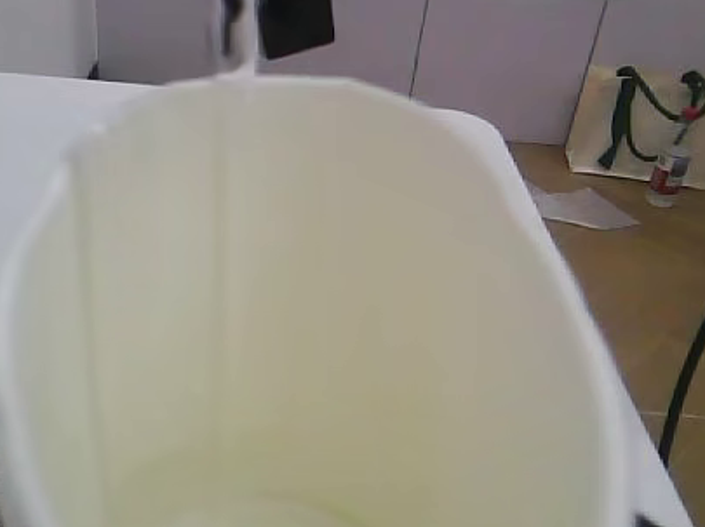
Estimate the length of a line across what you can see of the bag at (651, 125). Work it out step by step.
Real span ≈ 24.4 cm
Opposite edges: (644, 179), (659, 76)
Span in the image = √((659 - 644)² + (179 - 76)²) = 104 px
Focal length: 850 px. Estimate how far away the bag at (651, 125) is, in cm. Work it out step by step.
Depth = focal length × real span / span in the image = 850 × 24.4 / 104 = 199.4 cm
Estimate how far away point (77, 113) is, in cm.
45.4
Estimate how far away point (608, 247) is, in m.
1.734
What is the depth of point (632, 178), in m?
2.034
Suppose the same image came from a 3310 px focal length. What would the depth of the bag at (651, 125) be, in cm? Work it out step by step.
Depth = focal length × real span / span in the image = 3310 × 24.4 / 104 = 776.6 cm
